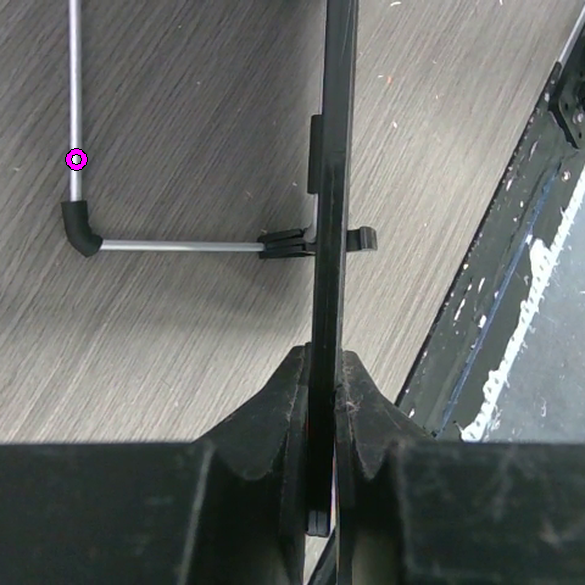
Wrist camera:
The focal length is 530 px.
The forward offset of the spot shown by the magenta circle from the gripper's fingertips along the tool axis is 114 mm.
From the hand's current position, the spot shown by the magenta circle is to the left.
